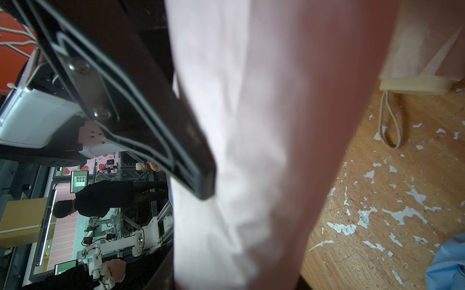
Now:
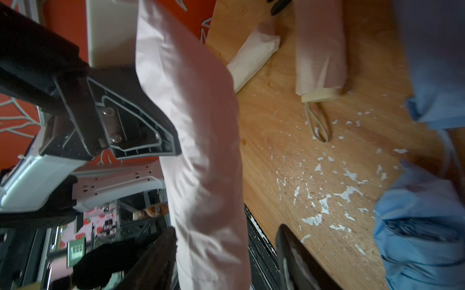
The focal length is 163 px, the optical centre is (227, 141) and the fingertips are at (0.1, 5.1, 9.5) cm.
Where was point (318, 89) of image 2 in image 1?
[423, 76]
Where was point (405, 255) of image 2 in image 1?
out of view
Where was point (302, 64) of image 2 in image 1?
[407, 33]
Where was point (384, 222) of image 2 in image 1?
[458, 267]
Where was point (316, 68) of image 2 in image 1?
[432, 43]
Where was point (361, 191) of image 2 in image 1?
[426, 218]
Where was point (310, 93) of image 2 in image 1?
[403, 79]
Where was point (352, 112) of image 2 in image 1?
[451, 119]
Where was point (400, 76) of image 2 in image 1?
out of view
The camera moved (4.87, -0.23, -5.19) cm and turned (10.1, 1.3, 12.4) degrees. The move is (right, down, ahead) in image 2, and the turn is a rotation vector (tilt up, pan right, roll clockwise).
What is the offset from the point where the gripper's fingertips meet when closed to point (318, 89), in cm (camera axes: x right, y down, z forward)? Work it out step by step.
Same point in image 1: (423, 76)
Lens distortion: small
Corrected for the turn = (423, 76) rotated by (-10.1, -1.3, -12.4) degrees = (387, 73)
Disparity in x = 387 - 318 = 69 px
Pixels from centre = 387 - 227 = 160 px
Depth = (focal length * move right - pixels from centre * move ahead) / disparity = (163 * 4.87 - 160 * (-5.19)) / 69 = (793.81 - (-830.4)) / 69 = 1624.21 / 69 = 23.5 cm
Right of the camera: about 13.2 cm
Down from the camera: about -7.0 cm
Offset = (right, down, depth) - fingertips = (13.2, -7.0, 23.5) - (0.1, 5.1, 9.5) = (13.1, -12.1, 14.0) cm
Is that point where the fingertips would close? no
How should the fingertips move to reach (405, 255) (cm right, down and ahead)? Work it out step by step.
Same point in image 1: out of view, so can't triangulate
Estimated depth: about 16.5 cm
Right of the camera: about 18.0 cm
Down from the camera: about 10.8 cm
Offset = (right, down, depth) - fingertips = (18.0, 10.8, 16.5) - (0.1, 5.1, 9.5) = (17.9, 5.7, 7.0) cm
Is that point where the fingertips would close? no
